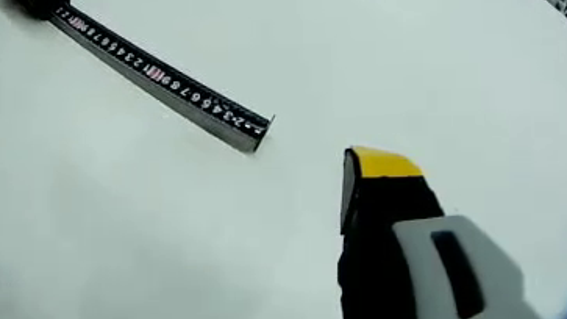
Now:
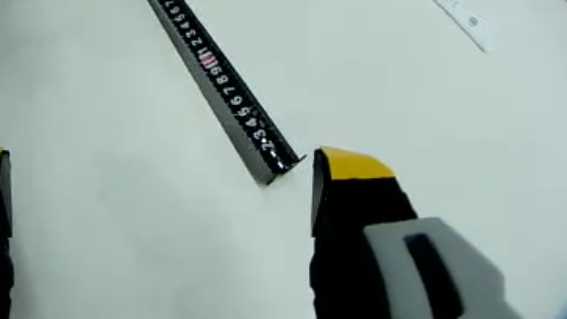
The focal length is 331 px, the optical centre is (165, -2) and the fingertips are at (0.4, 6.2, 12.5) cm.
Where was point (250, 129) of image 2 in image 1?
[219, 114]
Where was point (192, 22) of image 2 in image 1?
[127, 47]
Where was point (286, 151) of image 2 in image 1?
[256, 119]
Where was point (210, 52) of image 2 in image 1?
[154, 67]
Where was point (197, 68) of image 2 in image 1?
[148, 83]
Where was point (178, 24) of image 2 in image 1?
[114, 52]
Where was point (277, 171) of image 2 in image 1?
[257, 137]
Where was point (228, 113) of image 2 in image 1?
[194, 109]
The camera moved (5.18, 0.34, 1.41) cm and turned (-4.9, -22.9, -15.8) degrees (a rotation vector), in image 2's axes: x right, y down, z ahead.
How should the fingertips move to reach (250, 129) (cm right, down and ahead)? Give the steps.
In image 1: (219, 114)
Lens distortion: too large to triangulate
Depth: about 20.0 cm
Right of the camera: about 5.6 cm
Down from the camera: about 8.6 cm
From the fingertips = (right, down, depth) - fingertips = (5.6, 8.6, 20.0) - (0.4, 6.2, 12.5) = (5.2, 2.4, 7.5) cm
Is that point where the fingertips would close? no
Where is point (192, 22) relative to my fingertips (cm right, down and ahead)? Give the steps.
In image 1: (127, 47)
Lens distortion: small
Without the rotation = (127, 47) rotated by (4.9, 22.9, 15.8) degrees = (252, 26)
Parallax in x = 252 - 192 = 60 px
Pixels from centre = 252 - 165 = 87 px
Depth = (focal length * move right - pixels from centre * move ahead) / parallax = (331 * 5.18 - 87 * 1.41) / 60 = (1714.58 - 122.67) / 60 = 1591.91 / 60 = 26.5 cm
Right of the camera = (x - centre x) * depth / focal length = (192 - 165) * 26.5 / 331 = 2.2 cm
Down from the camera = (y - centre y) * depth / focal length = (22 - (-2)) * 26.5 / 331 = 1.9 cm
From the fingertips = (right, down, depth) - fingertips = (2.2, 1.9, 26.5) - (0.4, 6.2, 12.5) = (1.8, -4.3, 14.0) cm
Is that point where the fingertips would close? no
